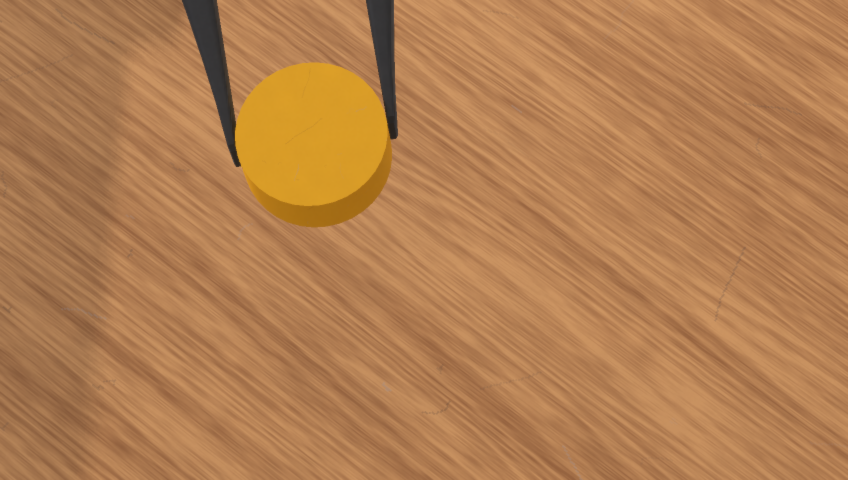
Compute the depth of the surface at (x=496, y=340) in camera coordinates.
About 100.7 centimetres

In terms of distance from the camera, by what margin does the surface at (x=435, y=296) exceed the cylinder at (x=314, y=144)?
About 22.7 centimetres

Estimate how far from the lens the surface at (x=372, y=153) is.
About 78.6 centimetres

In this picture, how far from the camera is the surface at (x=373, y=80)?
About 105.2 centimetres

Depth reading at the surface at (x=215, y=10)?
About 80.8 centimetres

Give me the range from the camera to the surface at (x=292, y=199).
About 78.3 centimetres

